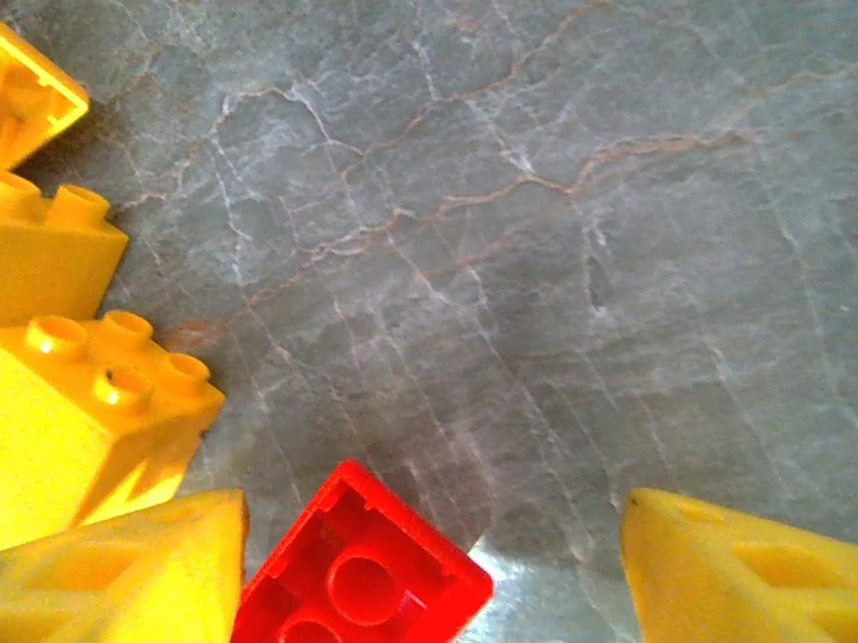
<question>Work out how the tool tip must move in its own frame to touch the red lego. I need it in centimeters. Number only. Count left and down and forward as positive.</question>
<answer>[1.3, 0.7, -0.7]</answer>
